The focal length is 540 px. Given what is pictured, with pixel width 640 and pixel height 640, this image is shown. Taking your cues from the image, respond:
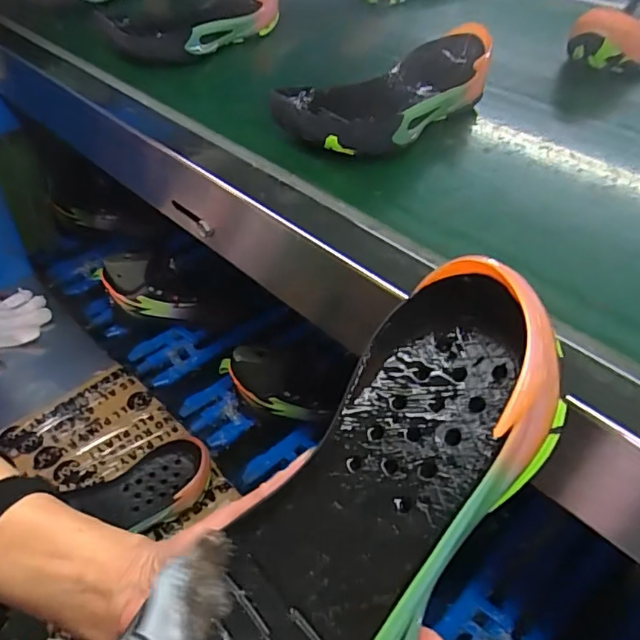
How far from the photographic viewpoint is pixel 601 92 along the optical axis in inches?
23.46

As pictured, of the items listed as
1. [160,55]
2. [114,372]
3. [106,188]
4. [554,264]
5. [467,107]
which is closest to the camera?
[554,264]

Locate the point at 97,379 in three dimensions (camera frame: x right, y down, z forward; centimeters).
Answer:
(-31.5, 8.4, 74.0)

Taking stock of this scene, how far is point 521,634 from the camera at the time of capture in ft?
1.941

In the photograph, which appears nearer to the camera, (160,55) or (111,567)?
(111,567)

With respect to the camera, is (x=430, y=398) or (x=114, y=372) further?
(x=114, y=372)

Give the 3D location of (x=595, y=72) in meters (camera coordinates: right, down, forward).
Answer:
(0.284, -0.257, 0.602)

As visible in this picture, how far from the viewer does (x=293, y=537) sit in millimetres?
245

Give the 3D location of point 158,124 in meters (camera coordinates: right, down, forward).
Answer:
(-0.151, -0.182, 0.497)

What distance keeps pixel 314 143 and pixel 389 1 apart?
1.395ft

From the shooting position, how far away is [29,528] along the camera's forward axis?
0.284 meters

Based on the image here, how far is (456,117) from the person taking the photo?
523 millimetres

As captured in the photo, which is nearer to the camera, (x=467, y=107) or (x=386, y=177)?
(x=386, y=177)

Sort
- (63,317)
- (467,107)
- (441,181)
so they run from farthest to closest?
(63,317)
(467,107)
(441,181)

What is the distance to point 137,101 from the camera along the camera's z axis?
0.524 meters

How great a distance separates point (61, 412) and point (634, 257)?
0.661m

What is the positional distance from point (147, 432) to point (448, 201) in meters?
0.479

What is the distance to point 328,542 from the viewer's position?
236mm

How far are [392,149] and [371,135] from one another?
0.081 feet

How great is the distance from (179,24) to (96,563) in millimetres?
566

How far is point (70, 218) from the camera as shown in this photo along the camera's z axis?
969mm

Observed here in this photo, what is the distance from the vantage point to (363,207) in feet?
1.372

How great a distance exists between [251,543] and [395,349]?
4.44 inches
